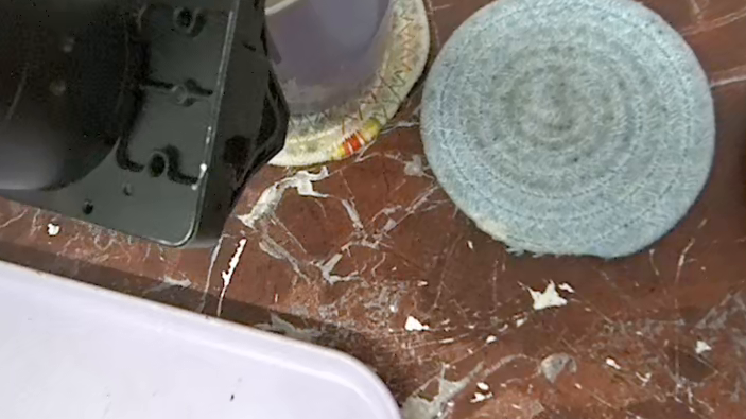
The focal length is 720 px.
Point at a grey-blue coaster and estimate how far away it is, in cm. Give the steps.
Location: (565, 112)
Edges: (422, 121), (713, 121)
Apparent span = 713 - 422 = 291 px
Actual span: about 10.6 cm
Depth = focal length * actual span / apparent span = 720 * 10.6 / 291 = 26.2 cm
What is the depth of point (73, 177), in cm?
17.0
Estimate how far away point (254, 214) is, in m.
0.310
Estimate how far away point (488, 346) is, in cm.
26.6
